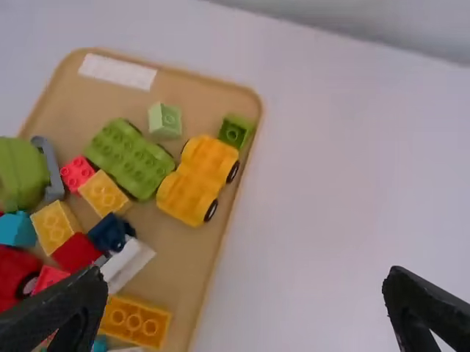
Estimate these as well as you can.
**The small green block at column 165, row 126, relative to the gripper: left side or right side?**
left

